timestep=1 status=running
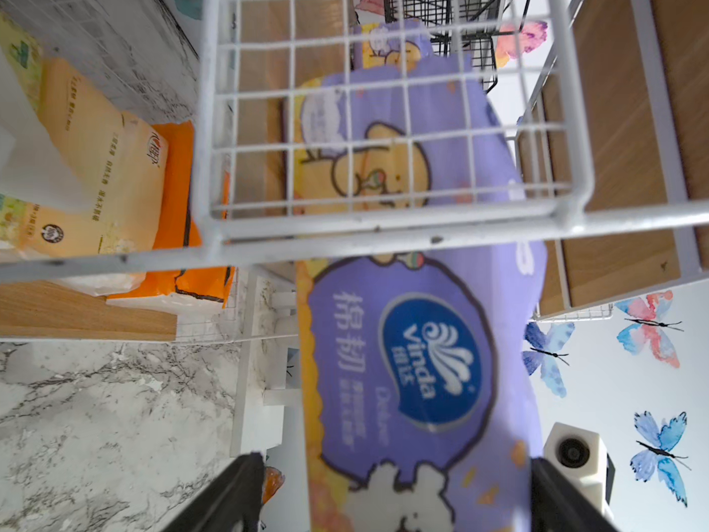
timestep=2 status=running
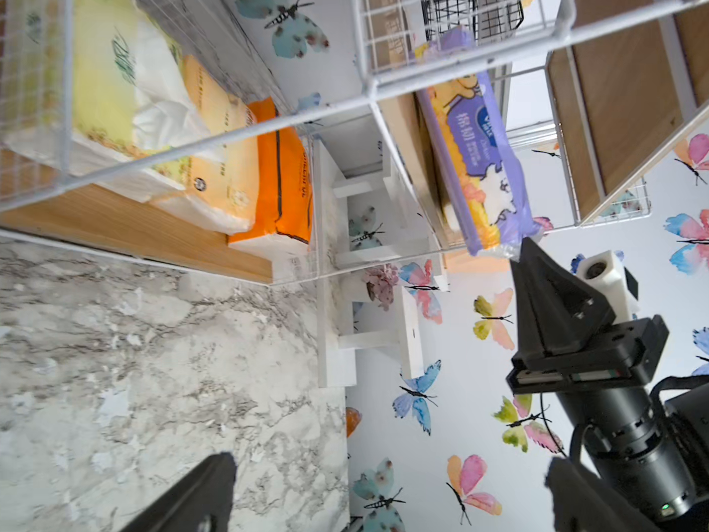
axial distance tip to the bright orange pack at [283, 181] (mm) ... 329
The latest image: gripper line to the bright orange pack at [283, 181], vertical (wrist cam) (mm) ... up by 8
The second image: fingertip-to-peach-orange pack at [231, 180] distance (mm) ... 311
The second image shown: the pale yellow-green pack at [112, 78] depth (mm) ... 210
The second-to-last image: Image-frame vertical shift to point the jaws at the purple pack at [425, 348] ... up
